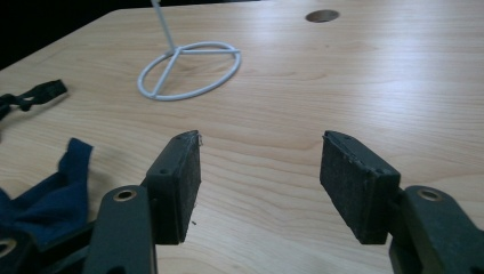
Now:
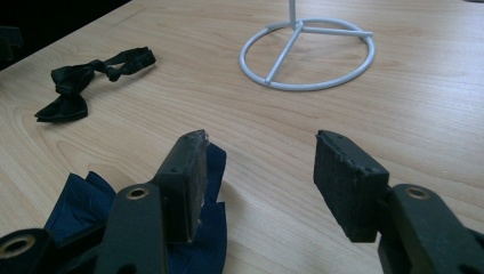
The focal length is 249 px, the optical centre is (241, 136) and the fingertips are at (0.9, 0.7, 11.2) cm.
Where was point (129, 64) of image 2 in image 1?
[40, 95]
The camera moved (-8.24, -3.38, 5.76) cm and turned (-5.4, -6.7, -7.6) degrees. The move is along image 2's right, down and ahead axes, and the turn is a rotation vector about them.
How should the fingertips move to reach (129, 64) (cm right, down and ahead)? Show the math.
Same point in image 1: (40, 95)
Lens distortion: small
Corrected for the turn = (40, 95) rotated by (5.4, 6.7, 7.6) degrees = (88, 52)
Parallax in x = 88 - 129 = -41 px
Pixels from centre = 88 - 241 = -153 px
Depth = (focal length × move right - pixels from centre × move ahead) / parallax = (249 × (-8.24) - (-153) × 5.76) / (-41) = (-2051.76 - (-881.28)) / (-41) = -1170.48 / (-41) = 28.5 cm
Right of the camera = (x - centre x) × depth / focal length = (129 - 241) × 28.5 / 249 = -12.8 cm
Down from the camera = (y - centre y) × depth / focal length = (64 - 136) × 28.5 / 249 = -8.2 cm
From the fingertips = (right, down, depth) - fingertips = (-12.8, -8.2, 28.5) - (0.9, 0.7, 11.2) = (-13.7, -8.9, 17.3) cm
Would the fingertips close on that exact spot? no
